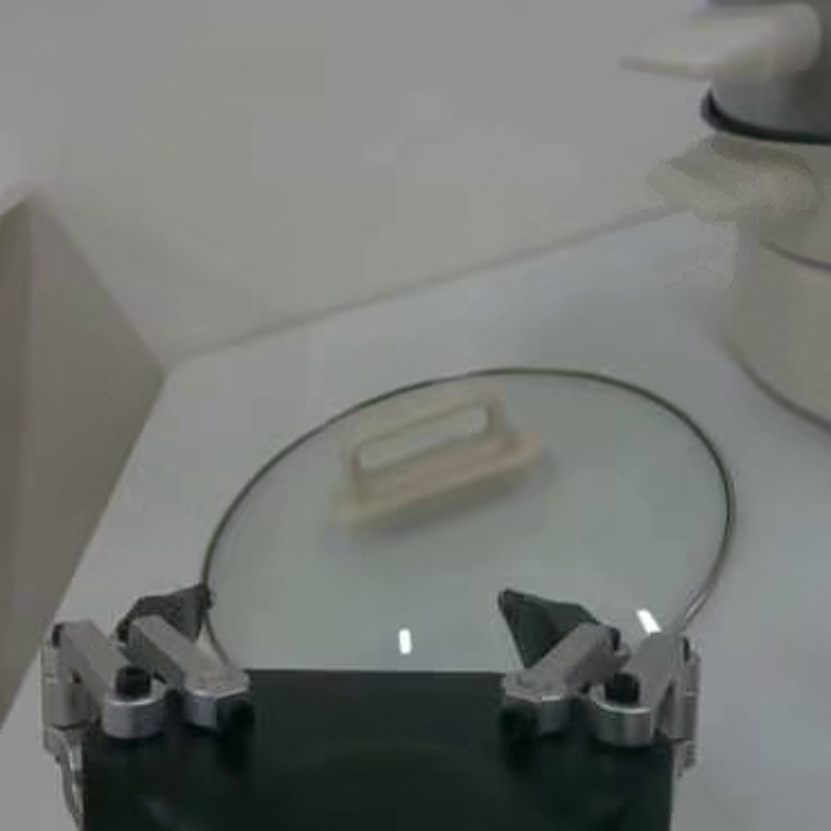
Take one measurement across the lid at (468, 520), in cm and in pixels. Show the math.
Real size ≈ 27.8 cm
Edges: (224, 520), (732, 520)
Size in pixels = 732 - 224 = 508 px
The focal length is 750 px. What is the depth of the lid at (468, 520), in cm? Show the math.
Distance from the camera = focal length · real size / size in pixels = 750 · 27.8 / 508 = 41.0 cm
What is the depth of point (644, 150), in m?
0.629
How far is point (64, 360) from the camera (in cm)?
74.4
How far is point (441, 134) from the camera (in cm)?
62.8
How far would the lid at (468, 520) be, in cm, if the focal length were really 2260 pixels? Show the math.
Distance from the camera = focal length · real size / size in pixels = 2260 · 27.8 / 508 = 123.7 cm
